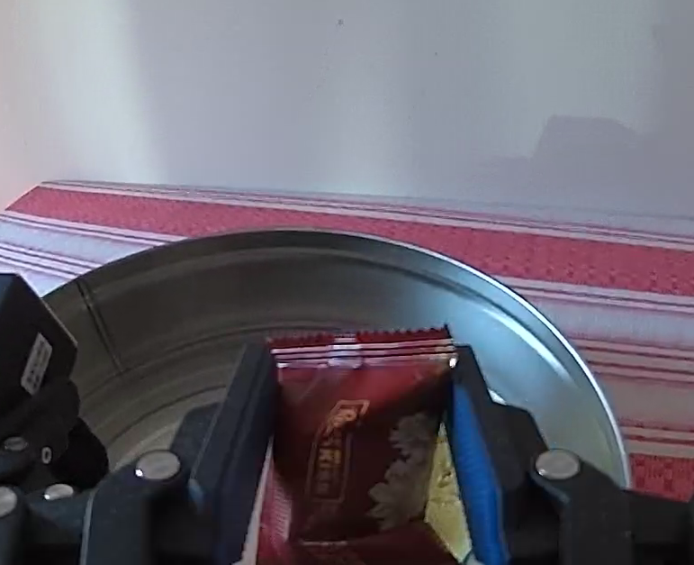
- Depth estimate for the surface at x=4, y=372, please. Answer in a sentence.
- The distance between the lens and the surface at x=4, y=372 is 14.3 cm.
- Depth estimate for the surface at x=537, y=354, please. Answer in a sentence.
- The distance between the lens and the surface at x=537, y=354 is 19.7 cm.
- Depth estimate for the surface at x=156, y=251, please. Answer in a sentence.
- The distance between the lens and the surface at x=156, y=251 is 26.9 cm.
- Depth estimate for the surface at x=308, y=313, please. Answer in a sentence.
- The distance between the lens and the surface at x=308, y=313 is 27.9 cm.
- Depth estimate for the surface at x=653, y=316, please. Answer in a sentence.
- The distance between the lens and the surface at x=653, y=316 is 27.8 cm.
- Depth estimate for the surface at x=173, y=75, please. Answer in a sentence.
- The distance between the lens and the surface at x=173, y=75 is 41.2 cm.
